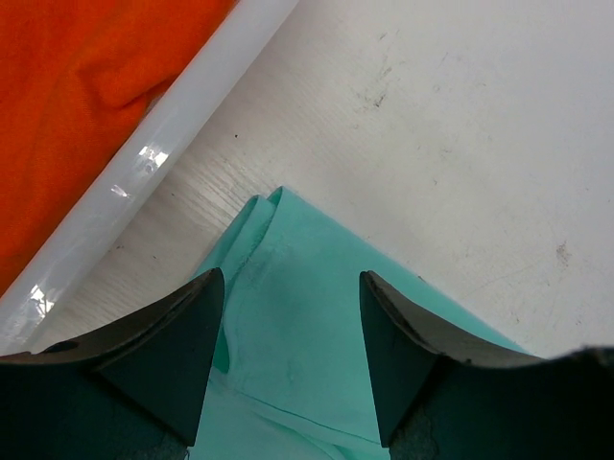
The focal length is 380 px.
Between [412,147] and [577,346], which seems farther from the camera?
[577,346]

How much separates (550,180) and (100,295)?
323 mm

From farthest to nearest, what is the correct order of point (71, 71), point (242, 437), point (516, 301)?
1. point (516, 301)
2. point (242, 437)
3. point (71, 71)

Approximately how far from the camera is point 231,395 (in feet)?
0.732

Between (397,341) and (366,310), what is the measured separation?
0.043 metres

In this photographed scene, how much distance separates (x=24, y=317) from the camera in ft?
0.350

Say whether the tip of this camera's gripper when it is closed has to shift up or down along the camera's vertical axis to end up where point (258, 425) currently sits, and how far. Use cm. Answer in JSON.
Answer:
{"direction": "down", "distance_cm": 9.7}

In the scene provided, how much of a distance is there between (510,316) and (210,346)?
9.62 inches

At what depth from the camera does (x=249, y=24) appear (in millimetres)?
120

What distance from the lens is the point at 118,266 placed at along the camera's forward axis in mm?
205

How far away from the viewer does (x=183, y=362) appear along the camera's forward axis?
0.331ft

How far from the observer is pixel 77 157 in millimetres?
122

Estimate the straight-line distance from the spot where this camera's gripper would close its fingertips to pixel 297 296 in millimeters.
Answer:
86

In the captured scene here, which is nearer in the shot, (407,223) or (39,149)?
(39,149)

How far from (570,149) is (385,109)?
0.165 meters

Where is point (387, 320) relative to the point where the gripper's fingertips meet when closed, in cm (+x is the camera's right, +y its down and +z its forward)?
(2.6, 0.5, -5.1)

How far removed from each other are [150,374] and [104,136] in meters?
0.085

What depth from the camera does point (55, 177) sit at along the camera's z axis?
12.1cm

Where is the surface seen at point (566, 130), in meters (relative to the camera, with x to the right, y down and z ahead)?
(0.206, -0.082, 0.294)

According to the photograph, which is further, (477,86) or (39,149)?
(477,86)

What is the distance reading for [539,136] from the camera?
0.938ft

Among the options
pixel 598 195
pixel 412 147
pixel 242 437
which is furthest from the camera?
pixel 598 195

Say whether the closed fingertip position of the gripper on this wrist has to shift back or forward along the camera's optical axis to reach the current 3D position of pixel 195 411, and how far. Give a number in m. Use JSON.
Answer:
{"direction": "back", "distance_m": 0.038}

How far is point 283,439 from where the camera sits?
0.230 metres

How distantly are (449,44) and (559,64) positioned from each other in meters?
0.102

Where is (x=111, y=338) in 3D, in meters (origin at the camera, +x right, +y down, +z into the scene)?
(-0.041, 0.022, 0.079)

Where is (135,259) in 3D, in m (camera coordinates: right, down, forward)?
(-0.093, 0.014, 0.208)
